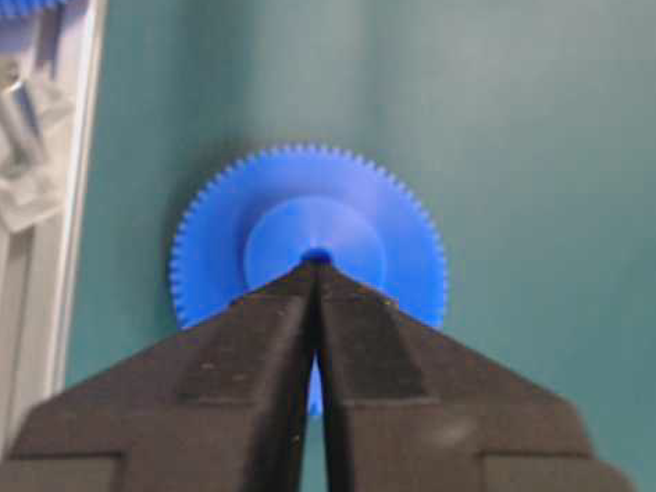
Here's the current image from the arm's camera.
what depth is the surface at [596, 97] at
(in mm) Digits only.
359

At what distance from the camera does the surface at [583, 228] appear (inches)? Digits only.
13.4

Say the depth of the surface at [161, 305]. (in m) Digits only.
0.302

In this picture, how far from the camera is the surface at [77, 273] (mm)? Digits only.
301

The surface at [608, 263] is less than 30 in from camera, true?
yep

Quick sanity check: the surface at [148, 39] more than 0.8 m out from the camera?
nope

